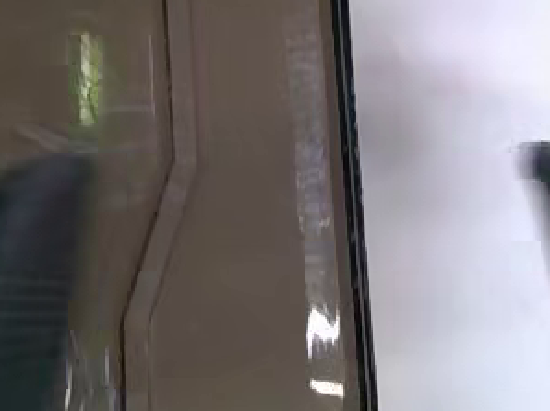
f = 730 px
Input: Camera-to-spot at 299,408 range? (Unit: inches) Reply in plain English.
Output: The camera sees the spot at 299,408 at a depth of 4.6 inches.
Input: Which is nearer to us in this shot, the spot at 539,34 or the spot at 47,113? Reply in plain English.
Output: Of the spot at 47,113 and the spot at 539,34, the one nearer the lens is the spot at 47,113.
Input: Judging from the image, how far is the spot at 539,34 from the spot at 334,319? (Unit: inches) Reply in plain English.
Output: The direct distance between the spot at 539,34 and the spot at 334,319 works out to 5.2 inches.
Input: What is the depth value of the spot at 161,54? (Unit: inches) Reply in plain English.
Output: The distance between the camera and the spot at 161,54 comes out to 4.6 inches.
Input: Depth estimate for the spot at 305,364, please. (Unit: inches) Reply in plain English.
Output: In this image, the depth of the spot at 305,364 is roughly 4.6 inches.
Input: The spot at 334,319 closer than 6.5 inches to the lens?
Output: yes
